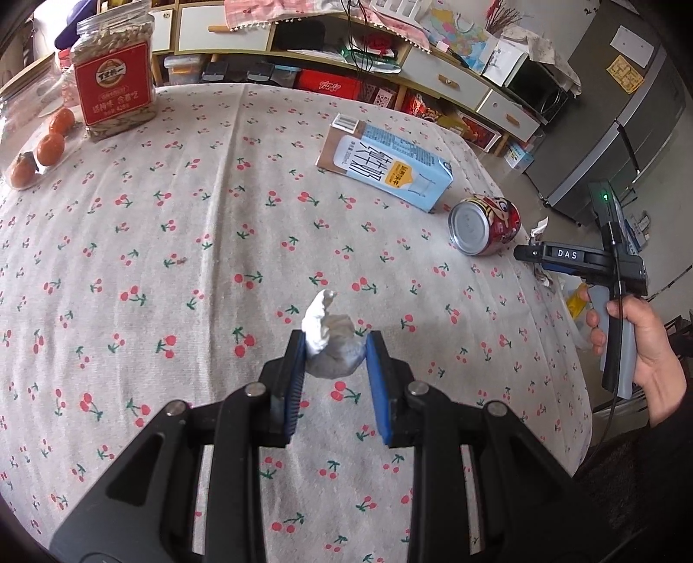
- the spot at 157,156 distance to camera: 0.186 m
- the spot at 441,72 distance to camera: 0.866 m
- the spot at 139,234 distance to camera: 0.149 m
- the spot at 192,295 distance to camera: 0.143 m
